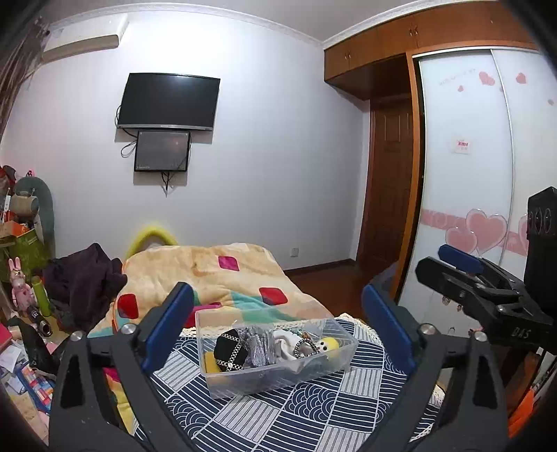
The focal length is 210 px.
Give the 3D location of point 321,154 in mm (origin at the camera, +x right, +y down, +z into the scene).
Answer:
(412, -695, 1989)

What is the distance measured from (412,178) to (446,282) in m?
1.359

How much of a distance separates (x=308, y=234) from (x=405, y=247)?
40.54 inches

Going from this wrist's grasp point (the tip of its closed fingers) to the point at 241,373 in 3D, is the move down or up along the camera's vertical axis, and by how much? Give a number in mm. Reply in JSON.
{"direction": "down", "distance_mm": 165}

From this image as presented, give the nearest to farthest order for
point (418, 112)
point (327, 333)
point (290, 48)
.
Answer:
1. point (327, 333)
2. point (418, 112)
3. point (290, 48)

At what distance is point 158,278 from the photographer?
68.7cm

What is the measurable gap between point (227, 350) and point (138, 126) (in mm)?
1496

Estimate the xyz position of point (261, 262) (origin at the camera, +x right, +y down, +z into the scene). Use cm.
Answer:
(-7.9, 17.0, 96.8)

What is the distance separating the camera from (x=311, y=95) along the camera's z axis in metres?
1.790

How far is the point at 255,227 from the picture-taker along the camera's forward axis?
181.7 cm

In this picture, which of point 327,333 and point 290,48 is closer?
point 327,333

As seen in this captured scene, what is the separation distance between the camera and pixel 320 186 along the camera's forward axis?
6.785 feet

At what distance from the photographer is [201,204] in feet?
5.066

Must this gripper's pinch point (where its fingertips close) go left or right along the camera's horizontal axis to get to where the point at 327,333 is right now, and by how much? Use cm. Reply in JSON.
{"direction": "right", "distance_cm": 9.8}

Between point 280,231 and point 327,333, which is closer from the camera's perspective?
point 327,333

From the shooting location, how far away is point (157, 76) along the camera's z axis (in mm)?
1073

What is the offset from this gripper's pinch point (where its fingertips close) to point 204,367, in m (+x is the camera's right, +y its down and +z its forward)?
(-0.106, 0.166, 0.110)

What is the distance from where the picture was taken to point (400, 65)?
1.173 meters

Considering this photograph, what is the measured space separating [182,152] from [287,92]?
1.075 m

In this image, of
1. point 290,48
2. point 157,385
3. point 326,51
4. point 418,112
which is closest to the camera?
point 157,385

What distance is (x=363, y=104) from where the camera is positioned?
2.144 meters

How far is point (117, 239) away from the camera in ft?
4.126

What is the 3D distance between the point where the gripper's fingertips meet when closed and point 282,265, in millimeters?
1954

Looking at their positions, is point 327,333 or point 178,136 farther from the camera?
point 178,136

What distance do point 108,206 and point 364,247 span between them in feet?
8.269

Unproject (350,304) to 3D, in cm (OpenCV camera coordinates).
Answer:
(60.7, 67.6, 166.2)

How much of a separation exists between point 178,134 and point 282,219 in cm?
114.2
